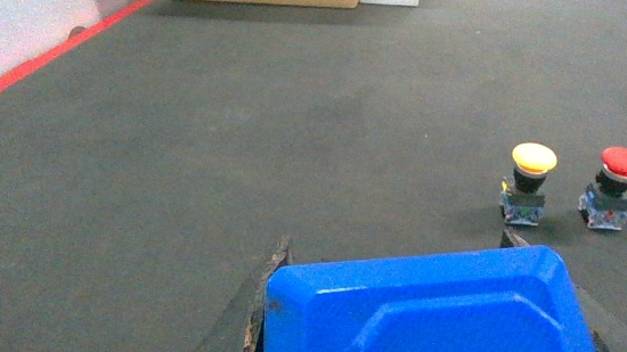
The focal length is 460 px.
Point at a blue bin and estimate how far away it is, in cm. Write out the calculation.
Pixel: (479, 334)
Opposite edges: (266, 331), (587, 331)
Size in pixels = 587 - 266 = 321 px
Physical size: about 4.7 cm
Depth = focal length * physical size / size in pixels = 460 * 4.7 / 321 = 6.7 cm
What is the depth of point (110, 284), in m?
0.402
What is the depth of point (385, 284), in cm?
6.5
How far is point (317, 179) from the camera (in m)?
0.527
